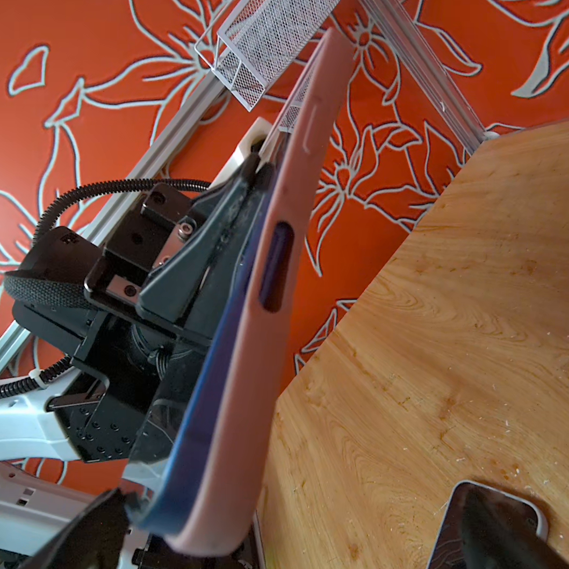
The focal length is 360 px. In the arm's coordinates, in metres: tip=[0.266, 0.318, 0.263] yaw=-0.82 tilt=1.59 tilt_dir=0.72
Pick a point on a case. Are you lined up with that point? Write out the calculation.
Case: at (276, 300)
Going straight down, the gripper lands: below the image
Error right in the image ≈ 0.037 m
Error up in the image ≈ 0.003 m
Image right, in the arm's axes = (cos(yaw), sin(yaw)) = (cos(-0.82), sin(-0.82)) = (0.682, -0.731)
Image up, in the arm's axes = (-sin(yaw), cos(yaw)) = (0.731, 0.682)
Move = error right · image right + error up · image up = 0.037 · (0.682, -0.731) + 0.003 · (0.731, 0.682) = (0.027, -0.025) m
Goal = tip + move = (0.266, 0.318) + (0.027, -0.025) = (0.293, 0.293) m
Distance to move = √(0.027² + (-0.025)²) = 0.037 m
Lined up (within 0.02 m)? 0.037 ≥ 0.02, so no
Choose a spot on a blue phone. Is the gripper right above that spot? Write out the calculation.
Blue phone: at (203, 405)
Going straight down, the gripper lands: below the image
Error right in the image ≈ 0.021 m
Error up in the image ≈ -0.016 m (measured in the arm's xy plane; from this camera angle, the point appears above the landing spot)
Image right, in the arm's axes = (cos(yaw), sin(yaw)) = (cos(-0.82), sin(-0.82)) = (0.682, -0.731)
Image up, in the arm's axes = (-sin(yaw), cos(yaw)) = (0.731, 0.682)
Move = error right · image right + error up · image up = 0.021 · (0.682, -0.731) + (-0.016) · (0.731, 0.682) = (0.003, -0.026) m
Goal = tip + move = (0.266, 0.318) + (0.003, -0.026) = (0.269, 0.292) m
Distance to move = √(0.003² + (-0.026)²) = 0.026 m
Lined up (within 0.02 m)? 0.026 ≥ 0.02, so no
